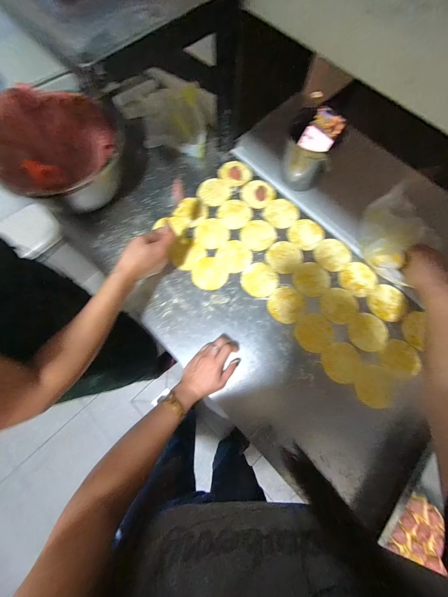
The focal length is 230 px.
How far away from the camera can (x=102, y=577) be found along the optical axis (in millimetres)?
242

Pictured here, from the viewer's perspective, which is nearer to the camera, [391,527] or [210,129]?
[391,527]

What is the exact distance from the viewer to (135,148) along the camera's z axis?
2.178ft

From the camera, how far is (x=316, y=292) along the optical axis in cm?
54.3

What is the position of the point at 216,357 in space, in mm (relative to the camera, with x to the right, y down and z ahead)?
(-15, 117, 459)

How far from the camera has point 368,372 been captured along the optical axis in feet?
1.623

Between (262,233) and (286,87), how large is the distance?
45.1cm

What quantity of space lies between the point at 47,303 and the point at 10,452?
1281 millimetres

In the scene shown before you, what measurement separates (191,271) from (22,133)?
391mm

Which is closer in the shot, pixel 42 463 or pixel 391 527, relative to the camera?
pixel 391 527

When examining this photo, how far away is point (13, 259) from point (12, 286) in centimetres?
5.1

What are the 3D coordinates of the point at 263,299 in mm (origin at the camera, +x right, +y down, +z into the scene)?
(92, 2, 539)

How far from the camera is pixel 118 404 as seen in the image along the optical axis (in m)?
1.239

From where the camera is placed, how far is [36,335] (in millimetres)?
388

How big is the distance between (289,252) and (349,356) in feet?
0.889

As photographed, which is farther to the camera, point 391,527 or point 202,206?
point 202,206

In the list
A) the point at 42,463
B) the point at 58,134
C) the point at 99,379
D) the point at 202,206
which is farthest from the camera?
the point at 42,463

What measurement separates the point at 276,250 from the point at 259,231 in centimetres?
6.5

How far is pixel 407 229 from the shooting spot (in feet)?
1.714

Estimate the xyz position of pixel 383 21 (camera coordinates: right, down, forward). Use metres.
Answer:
(0.215, -0.373, 0.314)

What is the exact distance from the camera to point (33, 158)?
16.84 inches

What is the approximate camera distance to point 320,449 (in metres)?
0.456

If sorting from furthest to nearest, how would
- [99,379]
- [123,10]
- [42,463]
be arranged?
1. [42,463]
2. [99,379]
3. [123,10]
